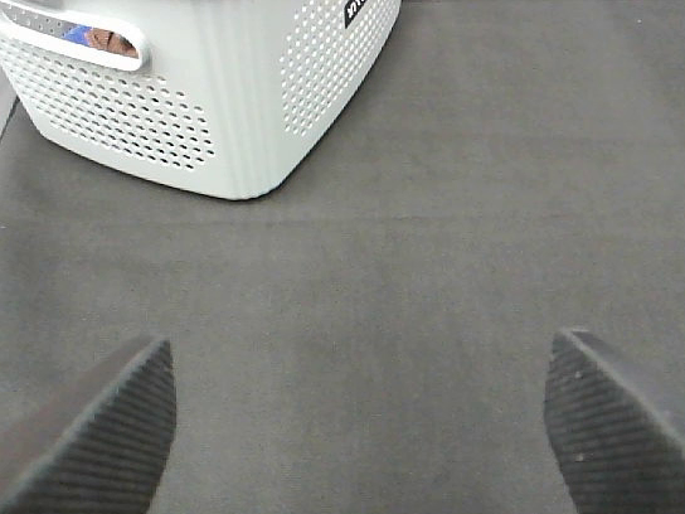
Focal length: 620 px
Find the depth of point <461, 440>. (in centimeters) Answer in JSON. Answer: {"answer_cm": 37.1}
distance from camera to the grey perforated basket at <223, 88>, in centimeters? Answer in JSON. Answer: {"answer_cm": 38.9}
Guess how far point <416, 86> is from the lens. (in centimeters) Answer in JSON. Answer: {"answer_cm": 57.7}
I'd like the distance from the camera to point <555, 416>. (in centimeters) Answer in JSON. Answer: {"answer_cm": 11.8}
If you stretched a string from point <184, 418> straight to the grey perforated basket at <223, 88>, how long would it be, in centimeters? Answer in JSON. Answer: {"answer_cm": 20.2}
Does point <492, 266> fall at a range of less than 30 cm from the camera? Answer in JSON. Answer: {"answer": false}
